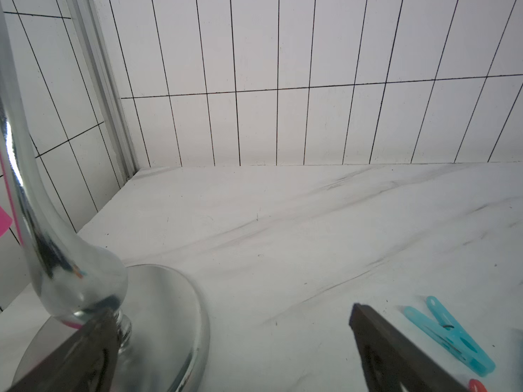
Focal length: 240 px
[request] What is the full left/right, up/down, forward/back move of the jaws toward the light-blue clothespin located at <447, 332>?
(A) left: 0.174 m, down: 0.099 m and forward: 0.055 m
(B) right: 0.174 m, down: 0.099 m and forward: 0.055 m
(C) right: 0.174 m, up: 0.099 m and forward: 0.055 m
(D) left: 0.174 m, up: 0.099 m and forward: 0.055 m
[reply] B
